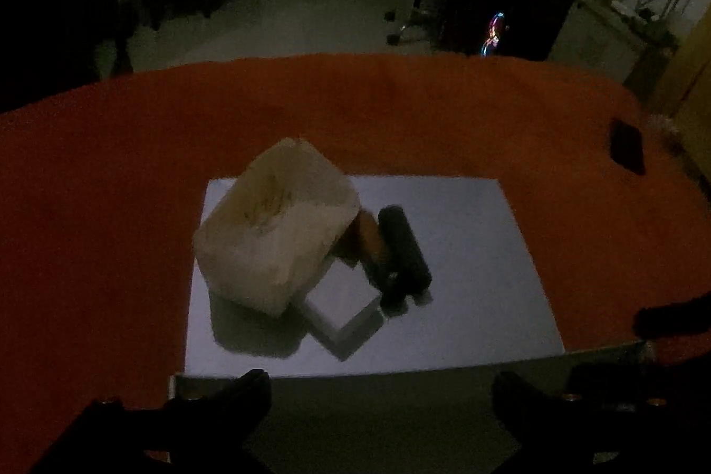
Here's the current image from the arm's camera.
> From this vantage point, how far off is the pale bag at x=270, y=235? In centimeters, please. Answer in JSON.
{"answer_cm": 33.0}
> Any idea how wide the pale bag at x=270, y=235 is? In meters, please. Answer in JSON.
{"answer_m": 0.101}
